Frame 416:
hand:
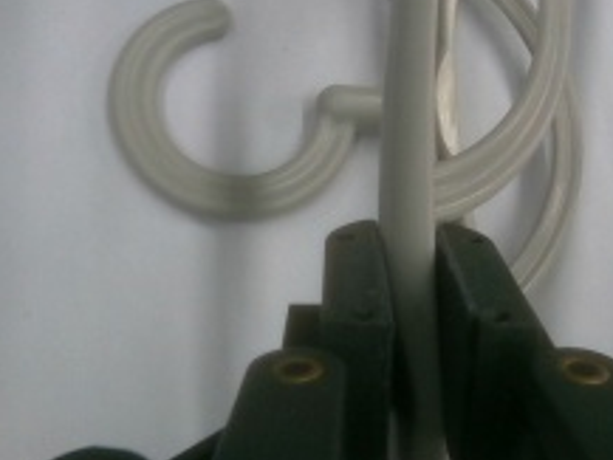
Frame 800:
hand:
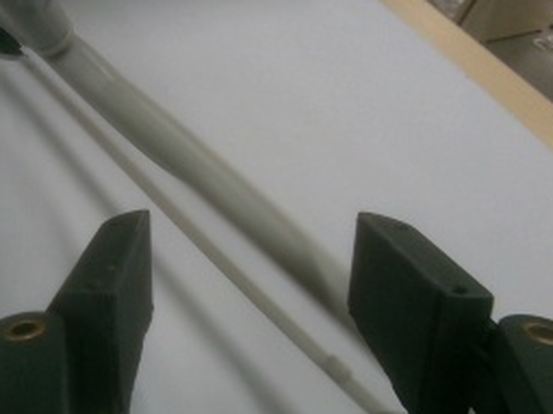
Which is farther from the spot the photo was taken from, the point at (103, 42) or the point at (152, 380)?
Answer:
point at (103, 42)
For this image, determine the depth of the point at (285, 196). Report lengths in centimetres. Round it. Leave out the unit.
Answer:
29
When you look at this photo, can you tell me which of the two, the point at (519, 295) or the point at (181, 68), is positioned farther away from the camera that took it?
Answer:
point at (181, 68)
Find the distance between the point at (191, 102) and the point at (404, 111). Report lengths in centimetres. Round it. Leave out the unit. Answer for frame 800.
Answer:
16
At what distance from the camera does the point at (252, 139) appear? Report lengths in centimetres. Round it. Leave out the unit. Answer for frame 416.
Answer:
18
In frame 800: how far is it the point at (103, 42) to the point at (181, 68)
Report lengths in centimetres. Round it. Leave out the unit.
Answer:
6
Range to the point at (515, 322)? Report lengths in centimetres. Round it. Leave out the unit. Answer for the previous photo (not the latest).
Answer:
7
